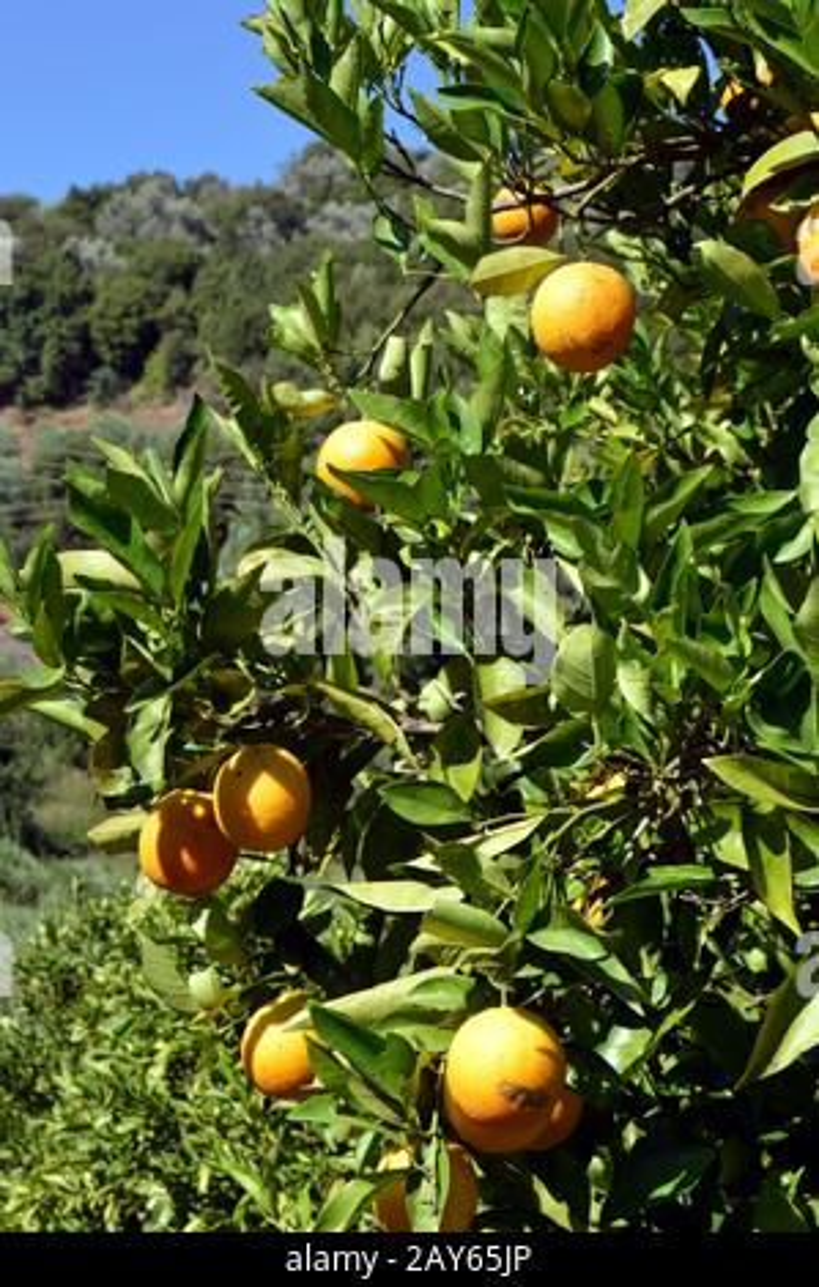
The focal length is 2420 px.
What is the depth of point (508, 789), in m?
1.604
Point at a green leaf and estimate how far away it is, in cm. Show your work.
Location: (404, 1000)
Opposite edges: (288, 1025), (472, 989)
Size in the image = √((472 - 288)² + (1025 - 989)²) = 187 px
Real size ≈ 10.9 cm
Distance = focal length · real size / size in the image = 2420 · 10.9 / 187 = 141.1 cm
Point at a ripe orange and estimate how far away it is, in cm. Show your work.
Location: (502, 1077)
Opposite edges: (483, 1148), (521, 1011)
Size in the image = √((521 - 483)² + (1148 - 1011)²) = 142 px
Real size ≈ 8.0 cm
Distance = focal length · real size / size in the image = 2420 · 8.0 / 142 = 136.3 cm
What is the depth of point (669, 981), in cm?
147.6
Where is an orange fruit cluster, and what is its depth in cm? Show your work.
Location: (225, 820)
Opposite edges: (143, 872), (305, 770)
Size in the image = √((305 - 143)² + (872 - 770)²) = 191 px
Real size ≈ 11.8 cm
Distance = focal length · real size / size in the image = 2420 · 11.8 / 191 = 149.5 cm
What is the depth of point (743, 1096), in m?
1.582
